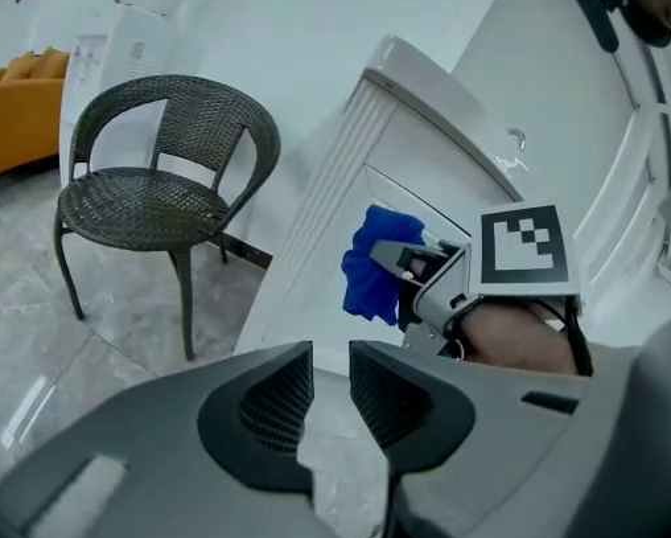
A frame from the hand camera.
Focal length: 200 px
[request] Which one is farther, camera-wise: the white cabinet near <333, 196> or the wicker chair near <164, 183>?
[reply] The wicker chair.
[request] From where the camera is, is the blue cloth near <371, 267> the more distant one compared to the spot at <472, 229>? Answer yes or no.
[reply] No.
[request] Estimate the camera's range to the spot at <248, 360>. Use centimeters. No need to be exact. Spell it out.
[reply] Eight centimetres.
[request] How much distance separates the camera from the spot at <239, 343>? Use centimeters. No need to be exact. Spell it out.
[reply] Forty-nine centimetres.
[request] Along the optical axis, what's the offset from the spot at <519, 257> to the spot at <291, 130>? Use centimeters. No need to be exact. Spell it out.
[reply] Fifty-two centimetres.
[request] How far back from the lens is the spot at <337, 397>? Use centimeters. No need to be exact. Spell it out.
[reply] Sixty-five centimetres.
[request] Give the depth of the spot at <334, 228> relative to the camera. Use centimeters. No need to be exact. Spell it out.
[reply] Twenty-nine centimetres.
